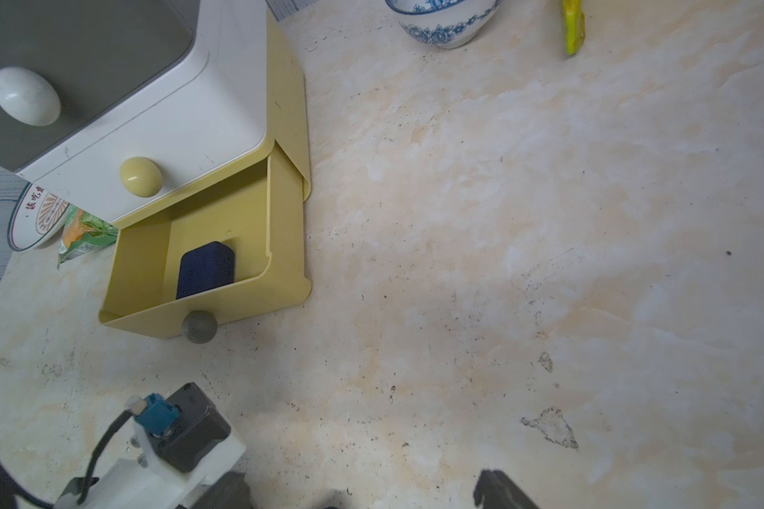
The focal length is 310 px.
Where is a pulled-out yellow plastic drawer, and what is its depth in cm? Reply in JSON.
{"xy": [245, 212], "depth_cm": 34.4}
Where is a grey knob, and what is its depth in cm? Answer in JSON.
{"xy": [198, 324], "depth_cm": 27.1}
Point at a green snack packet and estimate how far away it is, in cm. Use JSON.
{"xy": [89, 233], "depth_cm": 39.8}
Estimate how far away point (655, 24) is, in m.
0.237
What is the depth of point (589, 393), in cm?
18.6
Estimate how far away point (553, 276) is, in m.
0.211
